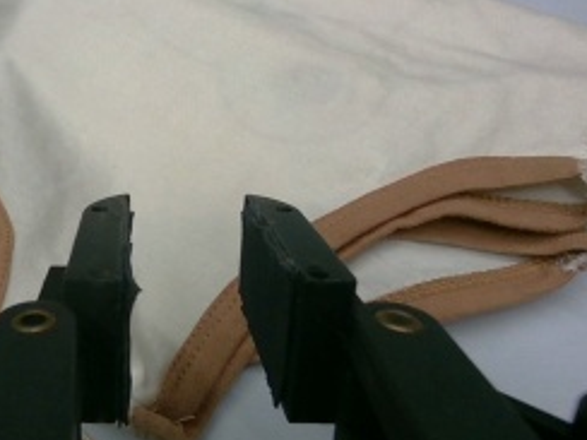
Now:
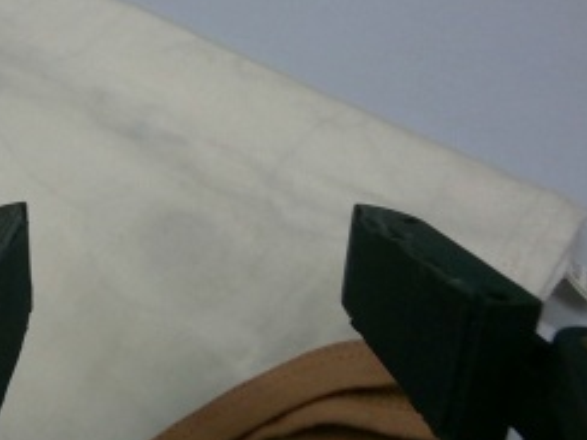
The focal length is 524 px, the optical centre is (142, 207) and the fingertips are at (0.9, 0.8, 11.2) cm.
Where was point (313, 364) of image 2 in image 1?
[438, 174]
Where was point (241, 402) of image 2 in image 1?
[373, 204]
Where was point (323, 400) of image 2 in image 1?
[449, 198]
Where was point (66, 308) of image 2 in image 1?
[207, 142]
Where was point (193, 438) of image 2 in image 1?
[332, 230]
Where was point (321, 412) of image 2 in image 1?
[447, 207]
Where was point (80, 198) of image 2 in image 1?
[213, 59]
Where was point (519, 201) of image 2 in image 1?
out of view
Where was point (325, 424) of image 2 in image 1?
[451, 216]
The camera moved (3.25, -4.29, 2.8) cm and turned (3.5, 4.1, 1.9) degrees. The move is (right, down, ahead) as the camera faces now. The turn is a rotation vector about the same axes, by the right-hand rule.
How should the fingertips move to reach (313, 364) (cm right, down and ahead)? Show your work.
In image 1: (438, 174)
Lens distortion: small
Corrected for the turn = (438, 174) rotated by (-3.5, -4.1, -1.9) degrees = (389, 198)
Parallax in y = 198 - 364 = -166 px
Pixels from centre = 198 - 207 = -9 px
Depth = (focal length * move down - pixels from centre * move ahead) / parallax = (524 * (-4.29) - (-9) * 2.8) / (-166) = (-2247.96 - (-25.2)) / (-166) = -2222.76 / (-166) = 13.4 cm
Right of the camera = (x - centre x) * depth / focal length = (313 - 142) * 13.4 / 524 = 4.4 cm
Down from the camera = (y - centre y) * depth / focal length = (364 - 207) * 13.4 / 524 = 4.0 cm
From the fingertips = (right, down, depth) - fingertips = (4.4, 4.0, 13.4) - (0.9, 0.8, 11.2) = (3.5, 3.2, 2.2) cm
Between the fingers? no
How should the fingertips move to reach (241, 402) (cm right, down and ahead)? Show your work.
In image 1: (373, 204)
Lens distortion: small
Corrected for the turn = (373, 204) rotated by (-3.5, -4.1, -1.9) degrees = (330, 229)
Parallax in y = 229 - 402 = -173 px
Pixels from centre = 229 - 207 = 22 px
Depth = (focal length * move down - pixels from centre * move ahead) / parallax = (524 * (-4.29) - 22 * 2.8) / (-173) = (-2247.96 - 61.6) / (-173) = -2309.56 / (-173) = 13.4 cm
Right of the camera = (x - centre x) * depth / focal length = (241 - 142) * 13.4 / 524 = 2.5 cm
Down from the camera = (y - centre y) * depth / focal length = (402 - 207) * 13.4 / 524 = 5.0 cm
From the fingertips = (right, down, depth) - fingertips = (2.5, 5.0, 13.4) - (0.9, 0.8, 11.2) = (1.6, 4.2, 2.2) cm
Between the fingers? no
